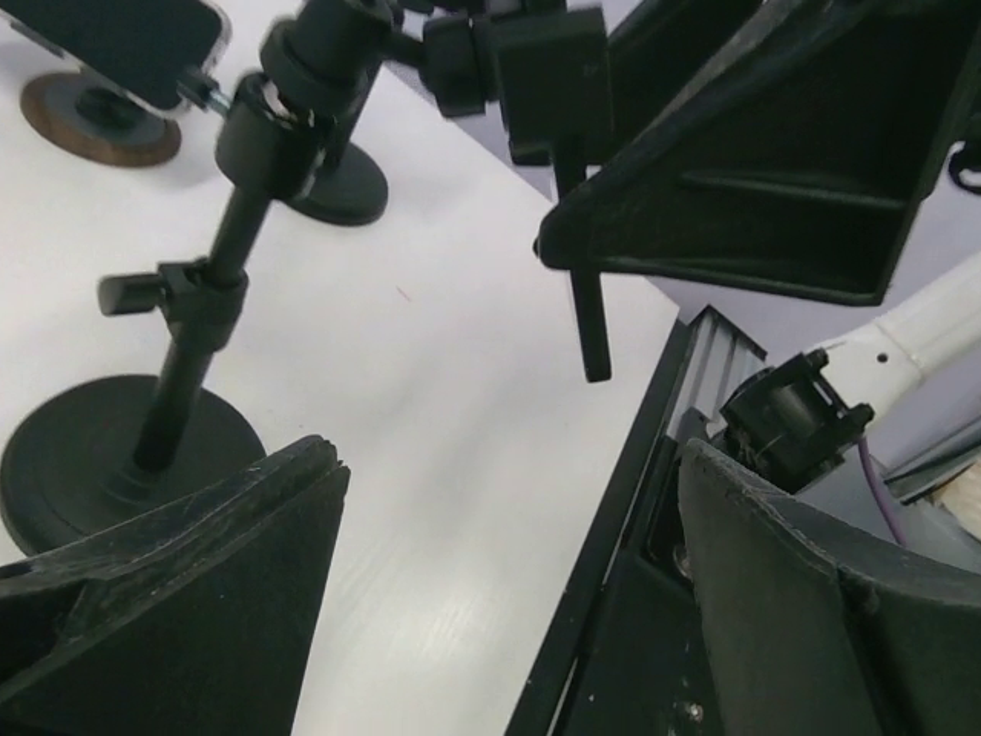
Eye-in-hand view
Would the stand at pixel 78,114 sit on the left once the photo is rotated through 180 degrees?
no
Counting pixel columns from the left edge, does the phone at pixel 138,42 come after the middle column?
no
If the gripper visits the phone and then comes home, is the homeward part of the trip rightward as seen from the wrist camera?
yes
